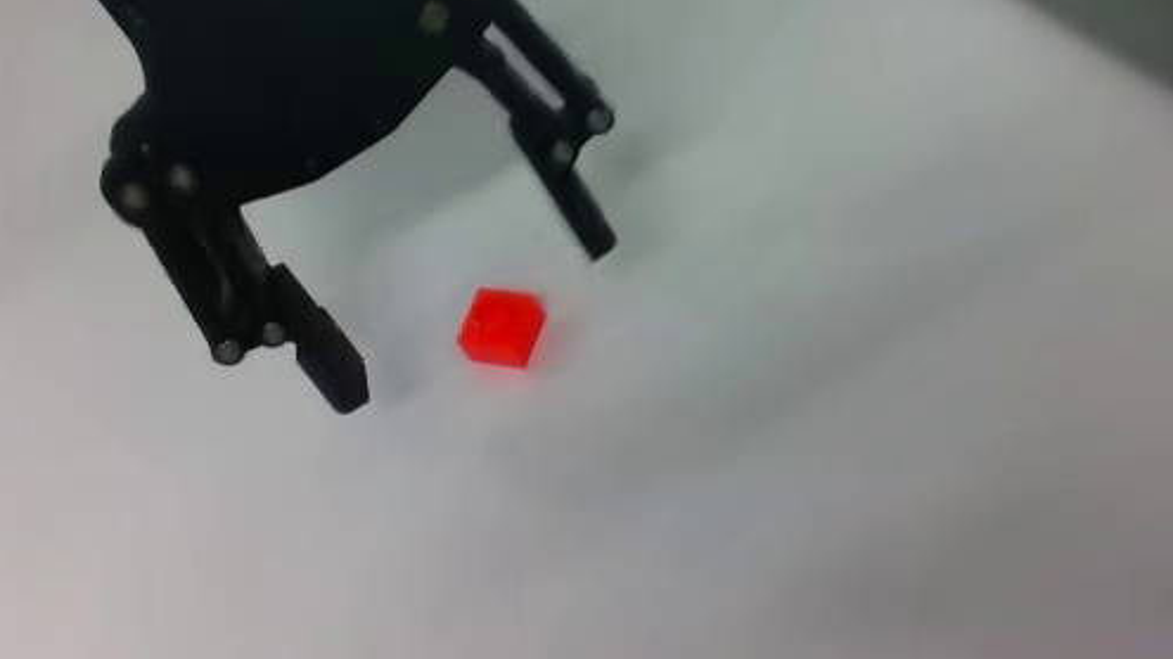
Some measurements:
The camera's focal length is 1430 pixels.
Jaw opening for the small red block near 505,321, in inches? ~0.7 inches
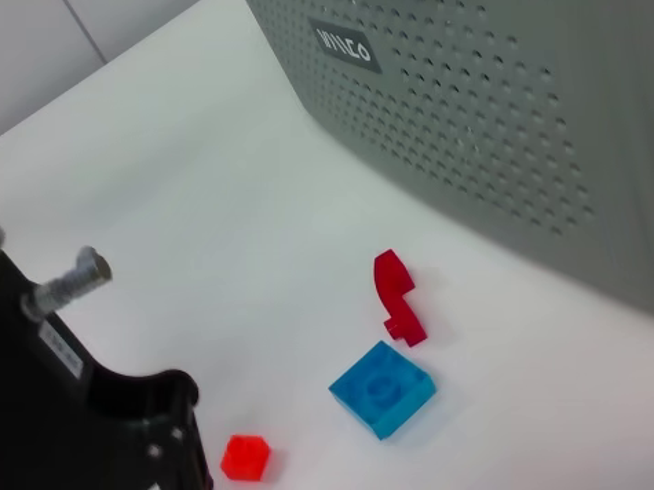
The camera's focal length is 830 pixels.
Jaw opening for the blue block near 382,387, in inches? ~1.3 inches
